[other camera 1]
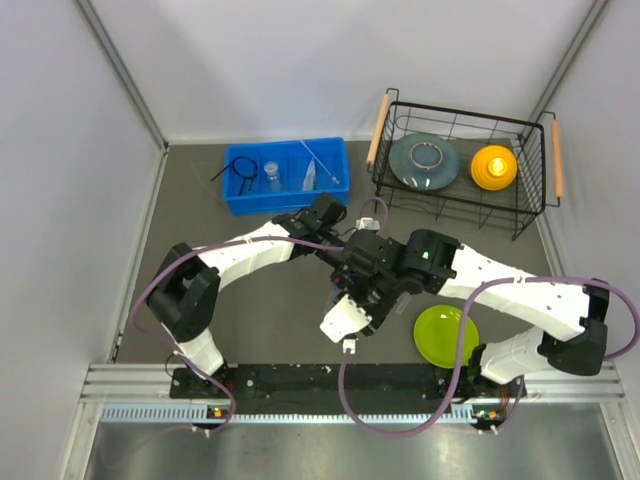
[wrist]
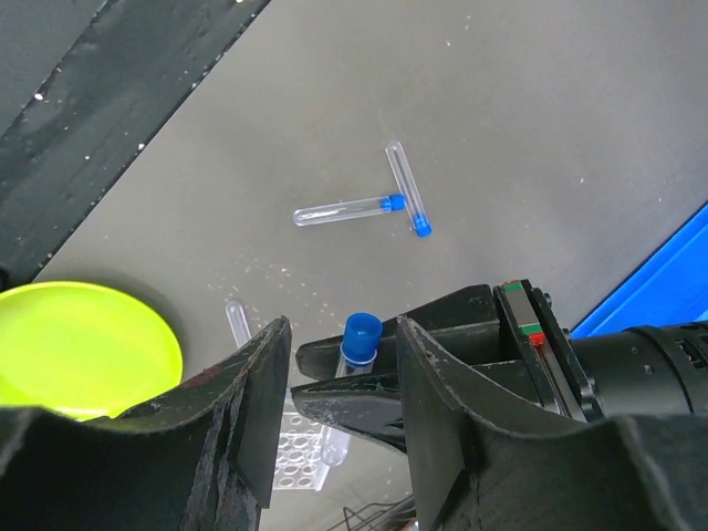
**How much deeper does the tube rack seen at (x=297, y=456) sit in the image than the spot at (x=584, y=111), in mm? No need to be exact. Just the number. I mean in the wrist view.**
65

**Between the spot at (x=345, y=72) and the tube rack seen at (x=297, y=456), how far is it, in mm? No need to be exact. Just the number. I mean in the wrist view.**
349

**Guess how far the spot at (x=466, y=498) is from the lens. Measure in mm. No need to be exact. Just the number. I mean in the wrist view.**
65

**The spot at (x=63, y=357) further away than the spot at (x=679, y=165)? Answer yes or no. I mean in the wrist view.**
no

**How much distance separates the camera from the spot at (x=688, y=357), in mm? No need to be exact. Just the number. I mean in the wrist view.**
156

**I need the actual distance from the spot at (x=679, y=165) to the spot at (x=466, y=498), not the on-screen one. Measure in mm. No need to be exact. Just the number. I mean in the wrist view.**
482

